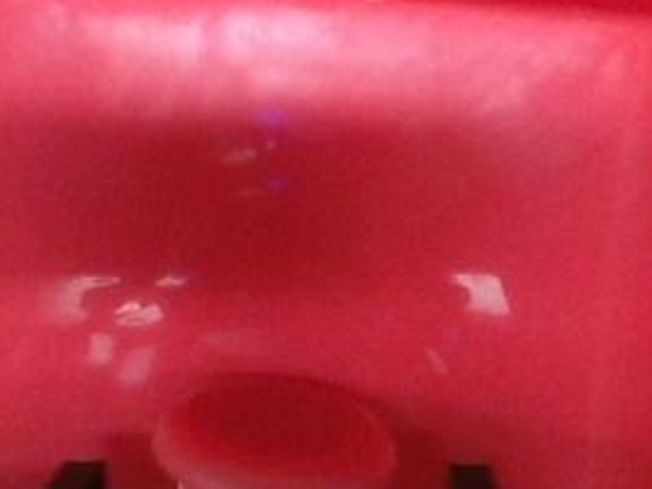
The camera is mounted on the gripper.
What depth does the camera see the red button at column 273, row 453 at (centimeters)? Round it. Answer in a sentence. Measured from the camera, the red button at column 273, row 453 is 15 cm away.
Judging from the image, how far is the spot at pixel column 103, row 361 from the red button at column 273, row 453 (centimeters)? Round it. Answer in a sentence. The spot at pixel column 103, row 361 and the red button at column 273, row 453 are 4 cm apart.
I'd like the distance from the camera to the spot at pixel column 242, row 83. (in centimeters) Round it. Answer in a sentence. The range from the camera to the spot at pixel column 242, row 83 is 16 cm.
